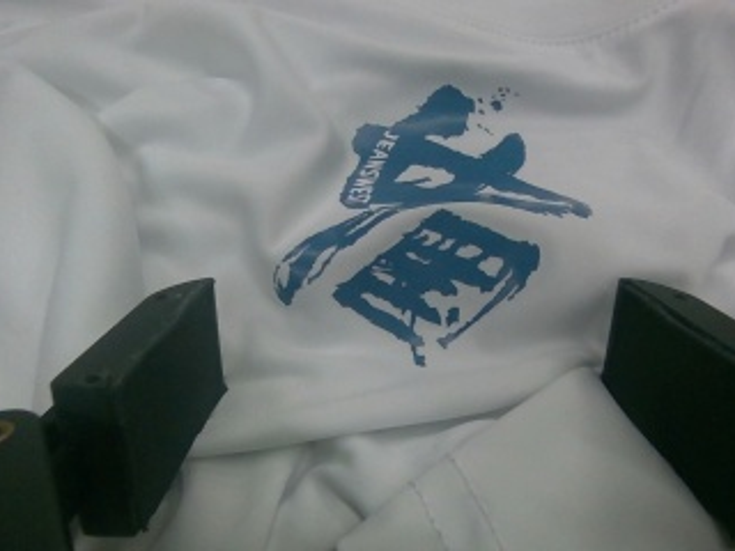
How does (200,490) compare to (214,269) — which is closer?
(200,490)

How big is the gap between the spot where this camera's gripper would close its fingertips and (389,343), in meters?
0.018

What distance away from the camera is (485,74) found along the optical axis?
0.140 meters

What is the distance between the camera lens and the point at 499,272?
0.324 feet

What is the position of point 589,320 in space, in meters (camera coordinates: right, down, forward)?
(0.043, 0.009, 0.096)

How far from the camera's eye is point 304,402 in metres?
0.090

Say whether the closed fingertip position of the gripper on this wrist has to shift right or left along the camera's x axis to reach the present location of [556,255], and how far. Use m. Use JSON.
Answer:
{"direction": "right", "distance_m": 0.028}

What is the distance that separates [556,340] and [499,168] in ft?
0.153

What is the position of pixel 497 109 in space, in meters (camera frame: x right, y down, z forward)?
(0.036, -0.046, 0.137)

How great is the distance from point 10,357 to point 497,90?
0.133 meters

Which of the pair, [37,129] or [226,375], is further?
[37,129]

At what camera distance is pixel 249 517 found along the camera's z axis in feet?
0.276

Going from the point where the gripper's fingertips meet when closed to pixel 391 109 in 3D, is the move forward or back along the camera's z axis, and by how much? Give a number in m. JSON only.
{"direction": "forward", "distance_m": 0.029}

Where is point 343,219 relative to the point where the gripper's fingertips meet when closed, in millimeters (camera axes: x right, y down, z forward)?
(-15, -19, 2)

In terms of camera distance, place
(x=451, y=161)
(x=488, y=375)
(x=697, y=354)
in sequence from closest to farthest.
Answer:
(x=697, y=354) → (x=488, y=375) → (x=451, y=161)

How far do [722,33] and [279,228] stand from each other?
0.424ft

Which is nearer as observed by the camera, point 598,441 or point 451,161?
point 598,441

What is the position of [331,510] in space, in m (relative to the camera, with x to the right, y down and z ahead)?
(-0.006, 0.040, 0.085)

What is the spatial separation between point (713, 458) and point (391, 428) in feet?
0.159

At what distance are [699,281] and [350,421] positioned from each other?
7.3 cm

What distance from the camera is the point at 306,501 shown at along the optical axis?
3.36 inches

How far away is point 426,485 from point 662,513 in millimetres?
36

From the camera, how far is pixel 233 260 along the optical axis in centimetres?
11.1

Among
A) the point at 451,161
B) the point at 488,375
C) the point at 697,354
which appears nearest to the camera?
the point at 697,354

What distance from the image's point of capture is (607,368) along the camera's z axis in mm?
91

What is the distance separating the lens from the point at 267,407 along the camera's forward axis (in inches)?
3.58

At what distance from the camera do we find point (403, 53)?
144 millimetres
